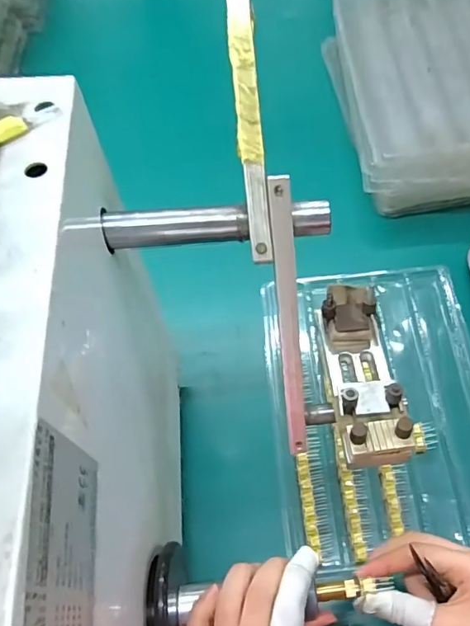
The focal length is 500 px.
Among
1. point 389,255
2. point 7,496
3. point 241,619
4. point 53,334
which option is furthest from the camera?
point 389,255

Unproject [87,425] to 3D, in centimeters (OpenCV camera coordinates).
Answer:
(-6.6, 5.6, 23.8)

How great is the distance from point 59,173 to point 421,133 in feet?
1.468

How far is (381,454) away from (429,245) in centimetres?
46.6

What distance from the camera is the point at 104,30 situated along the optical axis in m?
1.130

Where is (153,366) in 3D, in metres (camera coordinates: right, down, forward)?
(-0.059, 0.047, 0.392)

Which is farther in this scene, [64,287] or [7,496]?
[64,287]

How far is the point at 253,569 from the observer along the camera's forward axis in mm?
292

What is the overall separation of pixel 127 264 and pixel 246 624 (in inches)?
9.53

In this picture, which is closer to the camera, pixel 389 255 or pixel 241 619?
pixel 241 619

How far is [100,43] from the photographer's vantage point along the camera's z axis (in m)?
1.140

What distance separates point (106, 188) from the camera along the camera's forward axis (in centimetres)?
34.0

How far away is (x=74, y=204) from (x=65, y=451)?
12.5 cm

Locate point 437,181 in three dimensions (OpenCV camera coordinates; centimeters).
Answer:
(23.0, -13.6, 58.5)

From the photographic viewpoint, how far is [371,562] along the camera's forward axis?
298 mm

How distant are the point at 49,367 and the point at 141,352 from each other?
156 millimetres

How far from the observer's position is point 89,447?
0.234m

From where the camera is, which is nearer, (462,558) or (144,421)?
(462,558)

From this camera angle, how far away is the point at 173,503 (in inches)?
15.47

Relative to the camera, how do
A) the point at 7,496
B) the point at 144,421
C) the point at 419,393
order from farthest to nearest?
the point at 419,393 → the point at 144,421 → the point at 7,496

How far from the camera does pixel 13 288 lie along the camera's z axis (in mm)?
225

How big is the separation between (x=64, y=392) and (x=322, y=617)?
219 mm

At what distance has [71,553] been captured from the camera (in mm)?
192
